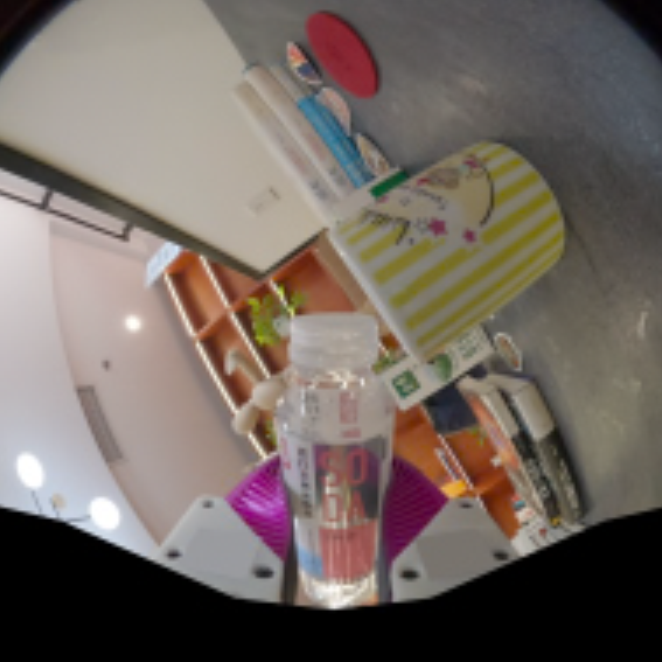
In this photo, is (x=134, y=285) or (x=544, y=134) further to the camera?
(x=134, y=285)

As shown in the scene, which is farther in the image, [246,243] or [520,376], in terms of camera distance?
[246,243]

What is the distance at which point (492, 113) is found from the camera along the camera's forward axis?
0.094m

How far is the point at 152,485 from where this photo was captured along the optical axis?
1.450 metres

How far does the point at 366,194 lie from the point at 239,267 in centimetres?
98.6

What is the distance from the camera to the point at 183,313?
8.374 feet

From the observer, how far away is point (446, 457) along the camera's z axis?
2.214m

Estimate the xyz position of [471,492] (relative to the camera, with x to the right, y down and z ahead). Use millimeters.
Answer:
(1174, 1357, 2115)

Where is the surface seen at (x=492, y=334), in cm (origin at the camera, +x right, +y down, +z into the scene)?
(17.3, 0.4, 29.7)

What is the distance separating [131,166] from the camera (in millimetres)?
457

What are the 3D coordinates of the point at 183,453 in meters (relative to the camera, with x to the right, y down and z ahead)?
(-1.045, 0.868, 1.865)

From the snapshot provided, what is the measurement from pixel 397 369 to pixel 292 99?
13.02 inches

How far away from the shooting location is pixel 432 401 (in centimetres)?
92.8

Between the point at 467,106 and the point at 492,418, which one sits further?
the point at 492,418

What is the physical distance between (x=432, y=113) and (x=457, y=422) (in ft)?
3.103

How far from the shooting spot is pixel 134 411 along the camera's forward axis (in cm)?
168.2

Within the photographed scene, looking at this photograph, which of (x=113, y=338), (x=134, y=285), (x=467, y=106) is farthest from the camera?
(x=134, y=285)

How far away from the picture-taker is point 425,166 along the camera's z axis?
0.651 feet

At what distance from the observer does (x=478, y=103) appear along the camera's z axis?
3.79 inches

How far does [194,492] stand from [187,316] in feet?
5.052

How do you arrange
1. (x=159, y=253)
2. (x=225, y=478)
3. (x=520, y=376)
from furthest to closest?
1. (x=225, y=478)
2. (x=159, y=253)
3. (x=520, y=376)

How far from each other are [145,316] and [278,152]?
2.533 m

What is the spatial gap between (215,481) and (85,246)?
223.8 cm
